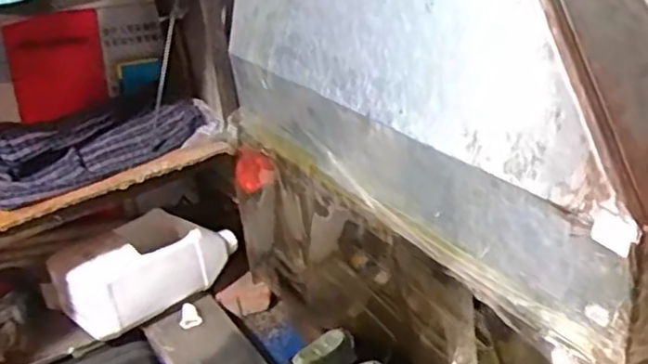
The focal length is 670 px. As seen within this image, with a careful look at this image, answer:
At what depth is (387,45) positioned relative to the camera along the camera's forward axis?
0.72 m

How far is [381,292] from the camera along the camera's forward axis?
0.95 metres

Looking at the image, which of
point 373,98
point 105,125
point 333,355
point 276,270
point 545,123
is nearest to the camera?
point 545,123

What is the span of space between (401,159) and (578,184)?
246 mm

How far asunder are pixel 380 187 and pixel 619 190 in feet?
1.09

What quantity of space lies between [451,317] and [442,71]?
1.014 ft

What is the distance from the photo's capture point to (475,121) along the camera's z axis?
2.009 ft

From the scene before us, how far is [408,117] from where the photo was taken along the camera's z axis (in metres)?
0.69

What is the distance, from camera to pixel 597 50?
54.7 centimetres

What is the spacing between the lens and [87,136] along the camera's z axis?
1.04m

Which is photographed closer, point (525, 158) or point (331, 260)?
point (525, 158)

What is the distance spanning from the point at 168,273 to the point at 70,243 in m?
0.20

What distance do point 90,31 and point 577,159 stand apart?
826 mm

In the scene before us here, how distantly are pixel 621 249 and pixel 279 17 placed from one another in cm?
57.0

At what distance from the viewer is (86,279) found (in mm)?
1068

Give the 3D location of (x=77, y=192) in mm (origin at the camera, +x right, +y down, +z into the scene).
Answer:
(-354, 15, 966)

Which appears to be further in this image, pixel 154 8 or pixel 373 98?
pixel 154 8

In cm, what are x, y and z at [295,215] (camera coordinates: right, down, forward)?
(-4.6, 5.5, 109.3)

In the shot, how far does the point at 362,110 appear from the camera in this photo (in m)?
0.75

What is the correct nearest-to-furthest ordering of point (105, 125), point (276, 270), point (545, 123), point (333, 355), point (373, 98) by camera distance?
point (545, 123), point (373, 98), point (333, 355), point (105, 125), point (276, 270)

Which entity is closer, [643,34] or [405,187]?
[643,34]

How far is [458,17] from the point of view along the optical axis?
0.63 metres

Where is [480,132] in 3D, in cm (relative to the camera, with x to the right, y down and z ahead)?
(14.2, -4.5, 60.9)
